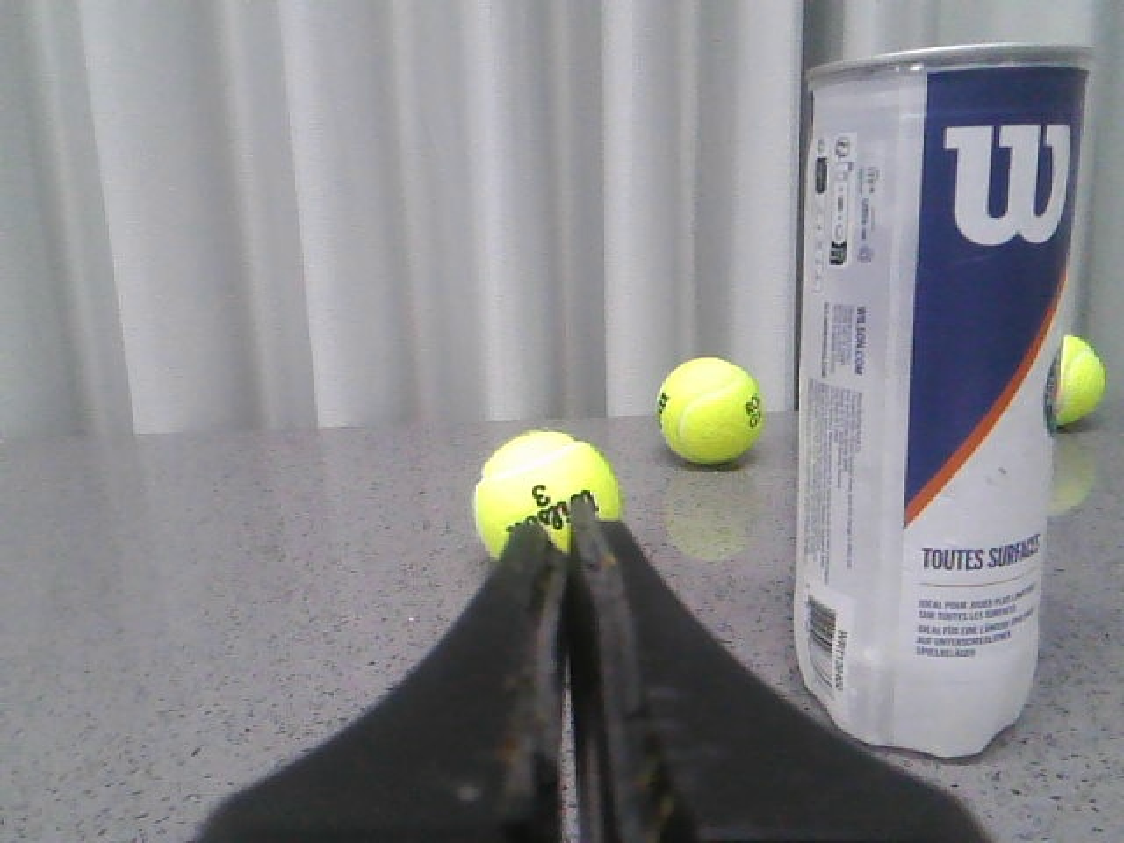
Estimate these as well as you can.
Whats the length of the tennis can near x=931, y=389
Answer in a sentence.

The span of the tennis can near x=931, y=389 along its longest direction is 20.7 centimeters.

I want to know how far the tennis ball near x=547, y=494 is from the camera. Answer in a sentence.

Relative to the camera, the tennis ball near x=547, y=494 sits at a depth of 37.4 centimeters.

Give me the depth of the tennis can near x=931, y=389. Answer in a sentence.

Along the camera's viewing axis, the tennis can near x=931, y=389 is 23.8 centimeters out.

